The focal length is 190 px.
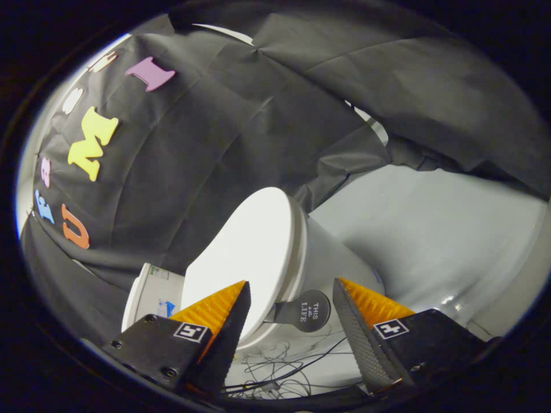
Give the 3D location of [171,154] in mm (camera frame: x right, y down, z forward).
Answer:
(-523, -298, 784)

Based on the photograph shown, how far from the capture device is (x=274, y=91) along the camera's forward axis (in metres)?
0.697

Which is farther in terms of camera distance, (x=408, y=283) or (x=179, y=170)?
(x=179, y=170)

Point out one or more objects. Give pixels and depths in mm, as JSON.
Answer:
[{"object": "white tank", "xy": [150, 293], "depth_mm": 388}]

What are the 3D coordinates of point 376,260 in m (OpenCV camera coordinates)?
(0.320, 0.198, 0.503)

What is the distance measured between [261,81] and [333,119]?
40.0cm

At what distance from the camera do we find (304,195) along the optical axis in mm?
1092

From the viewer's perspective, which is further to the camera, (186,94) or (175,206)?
(175,206)

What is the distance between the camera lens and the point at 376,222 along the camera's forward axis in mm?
605

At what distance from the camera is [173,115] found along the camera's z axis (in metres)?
0.688

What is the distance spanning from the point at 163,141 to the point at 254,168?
1.704 feet

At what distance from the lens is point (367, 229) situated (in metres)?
0.624

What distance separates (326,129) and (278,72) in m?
0.408

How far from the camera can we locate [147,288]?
39.9cm

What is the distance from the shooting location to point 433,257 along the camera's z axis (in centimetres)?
33.3

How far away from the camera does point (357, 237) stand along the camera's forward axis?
64.1cm

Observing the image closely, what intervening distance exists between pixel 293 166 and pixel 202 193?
0.521 meters

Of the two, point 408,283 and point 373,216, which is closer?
point 408,283
